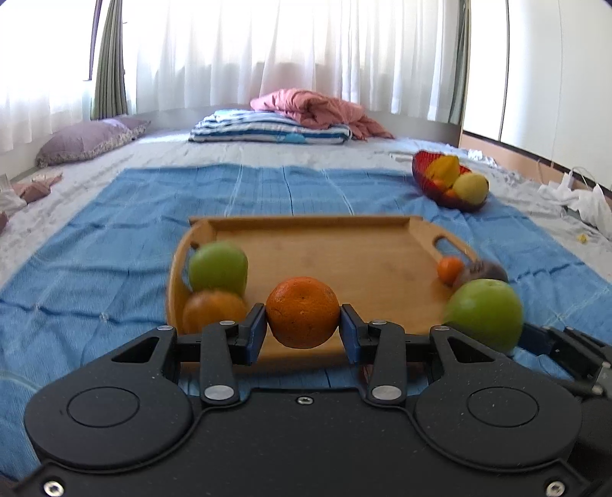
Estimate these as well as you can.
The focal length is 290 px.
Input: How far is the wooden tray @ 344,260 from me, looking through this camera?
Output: 35.6 centimetres
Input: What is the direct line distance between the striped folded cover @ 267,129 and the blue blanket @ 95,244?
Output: 92.4 centimetres
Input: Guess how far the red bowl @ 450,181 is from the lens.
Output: 61.3 centimetres
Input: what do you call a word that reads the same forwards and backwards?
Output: it's called a palindrome, like "level".
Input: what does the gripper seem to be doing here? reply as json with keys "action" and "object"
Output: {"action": "picking up or placing", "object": "orange fruit"}
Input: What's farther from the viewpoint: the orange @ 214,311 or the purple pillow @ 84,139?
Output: the purple pillow
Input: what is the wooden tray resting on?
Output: the wooden tray is resting on a blue cloth spread over the bed.
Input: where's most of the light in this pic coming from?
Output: it's daylight coming through the curtained windows at the back and left.
